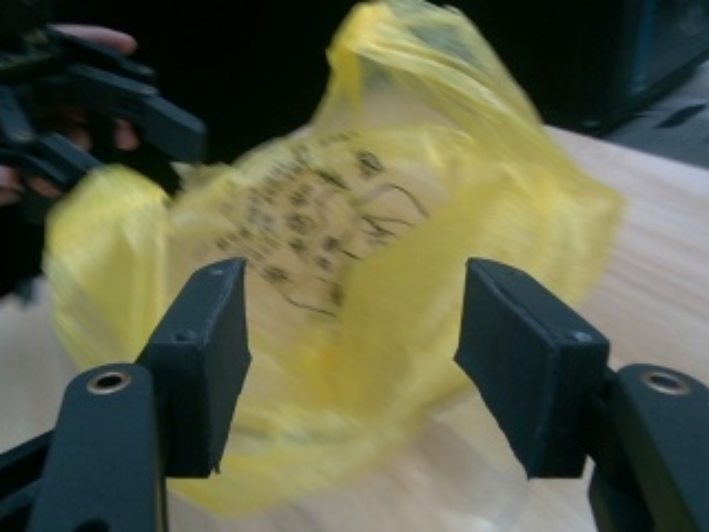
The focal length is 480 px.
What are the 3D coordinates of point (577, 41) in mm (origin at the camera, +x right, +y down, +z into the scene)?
(572, -582, 1289)

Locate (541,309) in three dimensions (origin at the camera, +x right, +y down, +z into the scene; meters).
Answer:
(0.031, 0.007, 0.084)

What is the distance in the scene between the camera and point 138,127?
250mm

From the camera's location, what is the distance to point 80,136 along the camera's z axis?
0.847ft

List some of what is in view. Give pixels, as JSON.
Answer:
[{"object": "blurred bag", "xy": [346, 222]}]

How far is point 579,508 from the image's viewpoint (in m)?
0.249

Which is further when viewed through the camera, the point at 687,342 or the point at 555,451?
the point at 687,342

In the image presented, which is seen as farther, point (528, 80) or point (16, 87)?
point (528, 80)

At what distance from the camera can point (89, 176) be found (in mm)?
187

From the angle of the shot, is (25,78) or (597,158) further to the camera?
(597,158)

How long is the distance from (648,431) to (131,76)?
0.282 metres

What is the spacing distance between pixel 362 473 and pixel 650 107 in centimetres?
165.6

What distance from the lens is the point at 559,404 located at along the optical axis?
76 millimetres

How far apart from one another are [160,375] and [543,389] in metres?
0.058

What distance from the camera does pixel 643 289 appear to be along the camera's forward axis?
0.333 meters

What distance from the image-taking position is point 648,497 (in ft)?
0.190

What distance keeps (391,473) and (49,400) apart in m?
0.293

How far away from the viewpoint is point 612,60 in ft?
4.192
